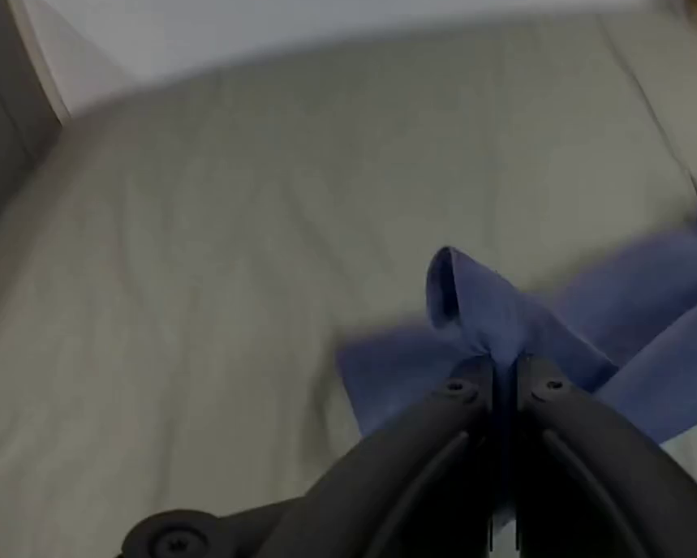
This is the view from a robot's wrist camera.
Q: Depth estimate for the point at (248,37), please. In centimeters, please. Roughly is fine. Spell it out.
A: Eighty-seven centimetres
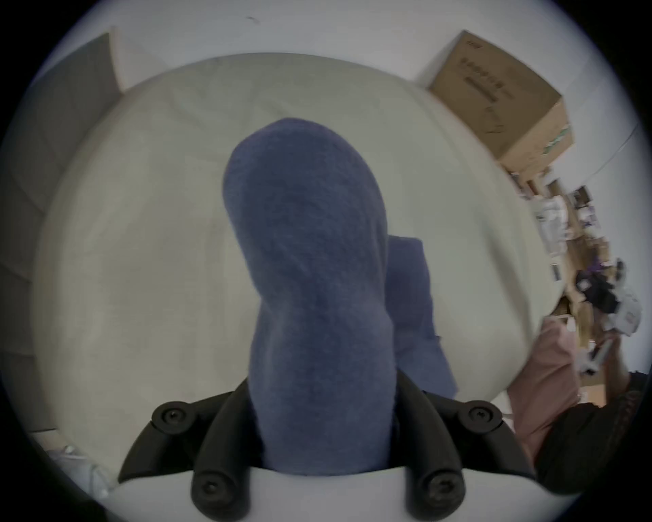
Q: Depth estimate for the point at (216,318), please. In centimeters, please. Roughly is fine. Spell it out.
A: Fifteen centimetres
